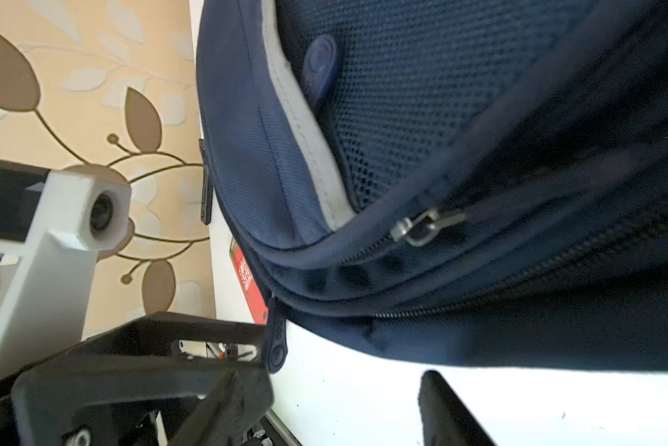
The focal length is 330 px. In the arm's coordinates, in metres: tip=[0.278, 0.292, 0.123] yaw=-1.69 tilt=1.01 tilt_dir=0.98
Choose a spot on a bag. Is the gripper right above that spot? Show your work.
Bag: at (499, 27)
Going straight down, the gripper lands at: (345, 381)
Offset right in the image ≈ 0.038 m
Offset up in the image ≈ 0.084 m
Image right, in the arm's axes = (cos(yaw), sin(yaw)) = (cos(-1.69), sin(-1.69)) = (-0.119, -0.993)
Image up, in the arm's axes = (-sin(yaw), cos(yaw)) = (0.993, -0.119)
Move = offset right · image right + offset up · image up = 0.038 · (-0.119, -0.993) + 0.084 · (0.993, -0.119) = (0.079, -0.048) m
Target = tip + move = (0.278, 0.292) + (0.079, -0.048) = (0.357, 0.244) m
Distance to move = √(0.079² + (-0.048)²) = 0.092 m
Lined up (within 0.02 m)? 0.092 ≥ 0.02, so no
